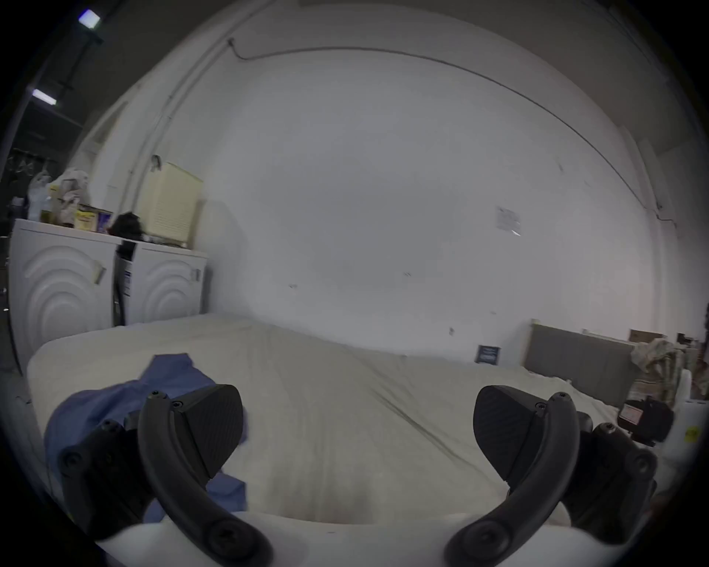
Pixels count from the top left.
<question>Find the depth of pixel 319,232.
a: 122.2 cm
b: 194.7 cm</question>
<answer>a</answer>
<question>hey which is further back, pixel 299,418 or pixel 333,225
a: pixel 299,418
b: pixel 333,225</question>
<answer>b</answer>
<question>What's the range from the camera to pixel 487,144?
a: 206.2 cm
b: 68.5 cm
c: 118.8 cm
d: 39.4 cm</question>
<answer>c</answer>
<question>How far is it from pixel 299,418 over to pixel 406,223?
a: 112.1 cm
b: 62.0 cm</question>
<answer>a</answer>
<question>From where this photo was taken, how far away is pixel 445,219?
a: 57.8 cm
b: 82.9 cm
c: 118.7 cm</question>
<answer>c</answer>
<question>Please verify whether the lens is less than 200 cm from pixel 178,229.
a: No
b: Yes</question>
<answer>b</answer>
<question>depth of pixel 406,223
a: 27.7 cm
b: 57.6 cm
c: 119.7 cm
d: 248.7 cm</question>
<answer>c</answer>
